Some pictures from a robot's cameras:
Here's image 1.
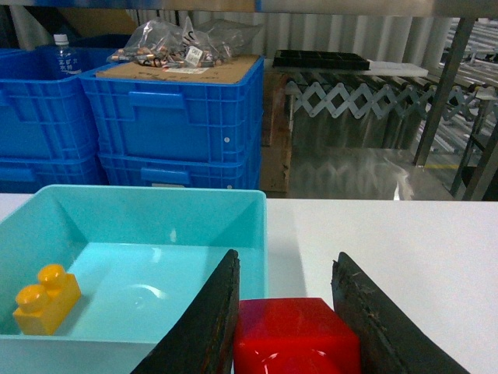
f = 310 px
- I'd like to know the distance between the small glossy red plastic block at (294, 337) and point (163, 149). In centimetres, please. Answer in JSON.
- {"value_cm": 60.9}
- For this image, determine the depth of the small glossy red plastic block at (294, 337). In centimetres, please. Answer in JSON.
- {"value_cm": 7.6}
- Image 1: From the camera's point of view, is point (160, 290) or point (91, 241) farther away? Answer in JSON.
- {"value": "point (91, 241)"}
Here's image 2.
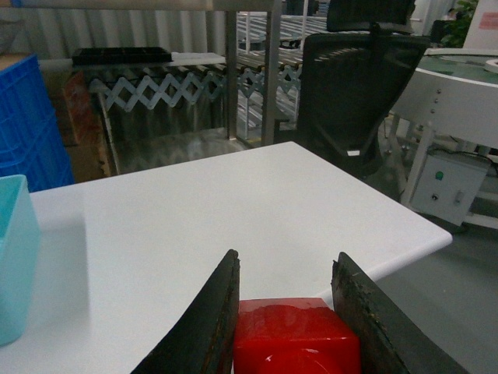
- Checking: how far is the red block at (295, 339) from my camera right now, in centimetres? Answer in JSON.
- {"value_cm": 7.6}
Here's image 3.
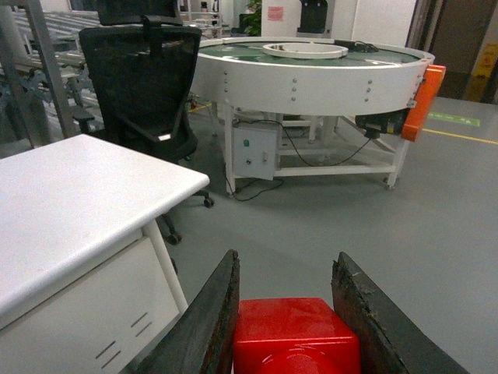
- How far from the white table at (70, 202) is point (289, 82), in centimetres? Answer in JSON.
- {"value_cm": 125.3}
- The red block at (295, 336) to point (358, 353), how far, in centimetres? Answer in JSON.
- {"value_cm": 1.6}
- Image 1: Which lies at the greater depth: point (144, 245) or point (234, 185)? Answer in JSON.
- {"value": "point (234, 185)"}
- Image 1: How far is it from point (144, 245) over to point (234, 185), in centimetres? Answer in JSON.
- {"value_cm": 24.1}
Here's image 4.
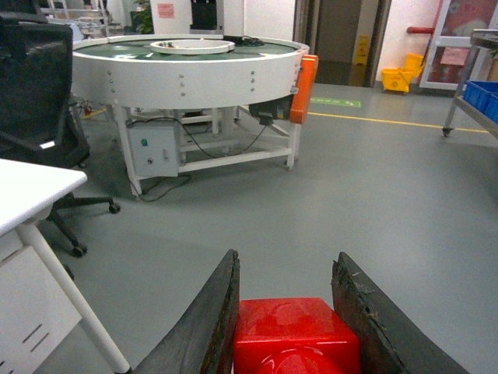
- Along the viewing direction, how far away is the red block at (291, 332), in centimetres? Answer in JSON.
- {"value_cm": 7.8}
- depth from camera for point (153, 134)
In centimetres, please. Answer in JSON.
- {"value_cm": 181.9}
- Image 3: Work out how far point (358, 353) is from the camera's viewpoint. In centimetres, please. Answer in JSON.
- {"value_cm": 7.6}
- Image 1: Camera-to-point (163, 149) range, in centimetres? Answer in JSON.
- {"value_cm": 63.9}
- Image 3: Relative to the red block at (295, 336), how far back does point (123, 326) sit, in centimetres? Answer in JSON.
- {"value_cm": 62.1}
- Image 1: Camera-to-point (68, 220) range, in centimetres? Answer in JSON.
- {"value_cm": 46.4}
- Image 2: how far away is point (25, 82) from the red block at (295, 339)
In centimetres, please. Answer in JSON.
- {"value_cm": 96.6}
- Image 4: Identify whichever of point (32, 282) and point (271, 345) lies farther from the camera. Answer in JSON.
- {"value": "point (32, 282)"}
